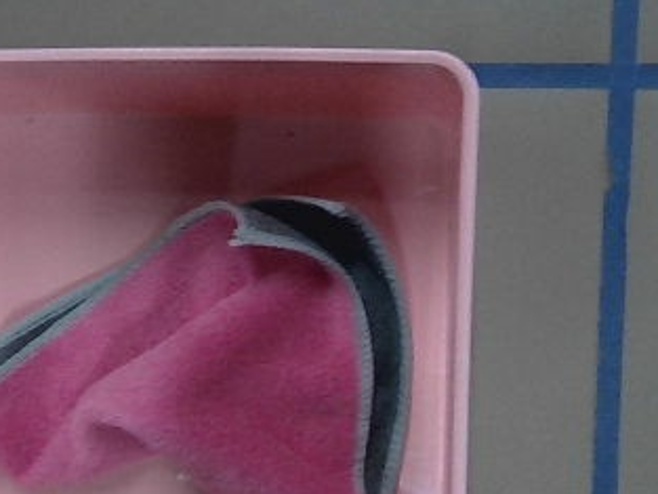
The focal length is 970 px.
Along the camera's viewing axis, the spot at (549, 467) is 40.2 cm out.
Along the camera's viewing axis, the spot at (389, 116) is 39.8 cm out.
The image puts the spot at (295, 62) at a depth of 31.3 cm.
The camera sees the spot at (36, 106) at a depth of 41.0 cm.
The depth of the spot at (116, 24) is 42.0 cm.
